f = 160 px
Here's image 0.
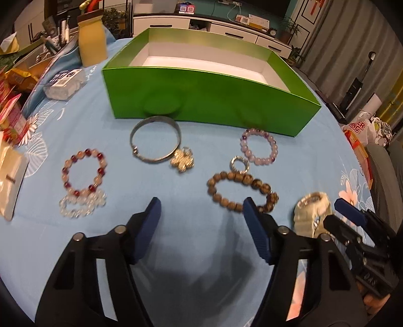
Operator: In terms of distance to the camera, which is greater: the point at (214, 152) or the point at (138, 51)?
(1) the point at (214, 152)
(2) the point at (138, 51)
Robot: 2
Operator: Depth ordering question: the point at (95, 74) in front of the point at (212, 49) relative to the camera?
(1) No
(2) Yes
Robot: 2
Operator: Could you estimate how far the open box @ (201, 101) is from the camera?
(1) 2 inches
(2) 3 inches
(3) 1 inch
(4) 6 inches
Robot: 4
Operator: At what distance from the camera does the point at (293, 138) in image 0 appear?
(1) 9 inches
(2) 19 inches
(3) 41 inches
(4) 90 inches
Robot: 1
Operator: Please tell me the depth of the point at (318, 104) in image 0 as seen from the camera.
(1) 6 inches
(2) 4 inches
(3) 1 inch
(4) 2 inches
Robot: 1
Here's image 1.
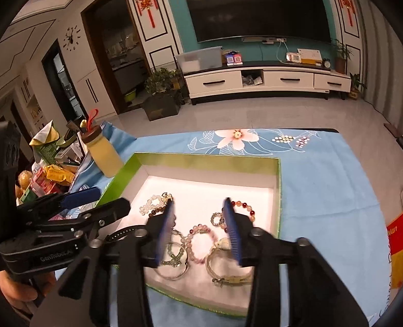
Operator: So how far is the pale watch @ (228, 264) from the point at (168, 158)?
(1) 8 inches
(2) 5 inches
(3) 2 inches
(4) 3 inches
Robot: 1
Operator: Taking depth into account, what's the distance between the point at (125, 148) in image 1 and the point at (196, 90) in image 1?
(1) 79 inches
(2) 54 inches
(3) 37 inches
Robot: 2
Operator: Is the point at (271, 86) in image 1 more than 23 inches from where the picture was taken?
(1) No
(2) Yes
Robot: 2
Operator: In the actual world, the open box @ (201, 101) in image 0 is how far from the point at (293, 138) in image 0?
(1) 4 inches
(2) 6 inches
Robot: 2
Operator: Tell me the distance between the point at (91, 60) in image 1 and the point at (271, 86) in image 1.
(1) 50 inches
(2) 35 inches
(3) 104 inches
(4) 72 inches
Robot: 3
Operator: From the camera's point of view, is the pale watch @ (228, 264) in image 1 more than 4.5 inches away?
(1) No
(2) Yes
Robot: 2
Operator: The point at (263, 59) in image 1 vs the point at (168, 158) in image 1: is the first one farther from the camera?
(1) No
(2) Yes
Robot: 2
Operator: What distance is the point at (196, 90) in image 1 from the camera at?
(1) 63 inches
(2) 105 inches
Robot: 1
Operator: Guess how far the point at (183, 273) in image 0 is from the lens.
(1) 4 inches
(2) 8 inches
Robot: 1
